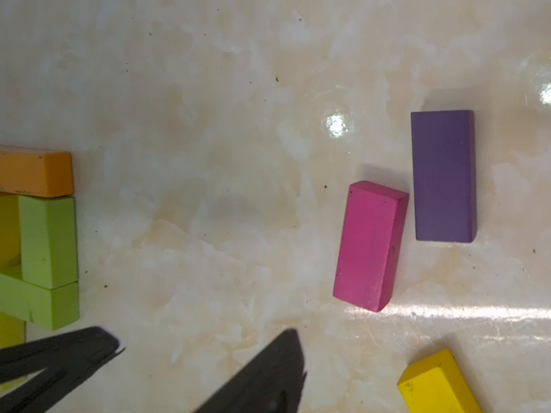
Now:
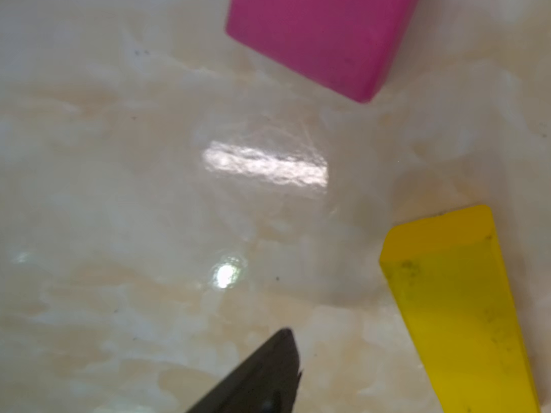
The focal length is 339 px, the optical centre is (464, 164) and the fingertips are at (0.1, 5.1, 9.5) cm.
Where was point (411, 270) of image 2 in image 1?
[410, 387]
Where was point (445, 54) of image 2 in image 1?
[412, 281]
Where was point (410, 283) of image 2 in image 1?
[411, 395]
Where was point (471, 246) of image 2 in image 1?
[433, 371]
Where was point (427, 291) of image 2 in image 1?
[419, 400]
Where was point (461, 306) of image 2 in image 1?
[435, 407]
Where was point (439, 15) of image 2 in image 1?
[406, 267]
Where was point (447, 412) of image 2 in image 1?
out of view
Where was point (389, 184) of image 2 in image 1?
[402, 343]
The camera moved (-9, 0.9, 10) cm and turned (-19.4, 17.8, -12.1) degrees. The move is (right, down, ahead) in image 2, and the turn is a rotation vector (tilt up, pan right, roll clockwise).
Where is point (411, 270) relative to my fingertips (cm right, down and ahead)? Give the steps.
Same point in image 1: (410, 387)
Lens distortion: small
Without the rotation = (410, 387) rotated by (19.4, -17.8, 12.1) degrees = (275, 238)
Disparity in x = 275 - 411 = -136 px
Pixels from centre = 275 - 464 = -189 px
Depth = (focal length × move right - pixels from centre × move ahead) / disparity = (339 × (-9) - (-189) × 10) / (-136) = (-3051 - (-1890)) / (-136) = -1161 / (-136) = 8.5 cm
Right of the camera ≈ -1.3 cm
Down from the camera ≈ 2.5 cm
Offset = (right, down, depth) - fingertips = (-1.3, 2.5, 8.5) - (0.1, 5.1, 9.5) = (-1.4, -2.6, -1.0) cm
Between the fingers? no
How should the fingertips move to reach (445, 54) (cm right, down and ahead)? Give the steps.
Same point in image 1: (412, 281)
Lens distortion: small
Without the rotation = (412, 281) rotated by (19.4, -17.8, 12.1) degrees = (287, 142)
Disparity in x = 287 - 445 = -158 px
Pixels from centre = 287 - 464 = -177 px
Depth = (focal length × move right - pixels from centre × move ahead) / disparity = (339 × (-9) - (-177) × 10) / (-158) = (-3051 - (-1770)) / (-158) = -1281 / (-158) = 8.1 cm
Right of the camera ≈ -0.5 cm
Down from the camera ≈ -2.4 cm
Offset = (right, down, depth) - fingertips = (-0.5, -2.4, 8.1) - (0.1, 5.1, 9.5) = (-0.6, -7.5, -1.4) cm
Between the fingers? no
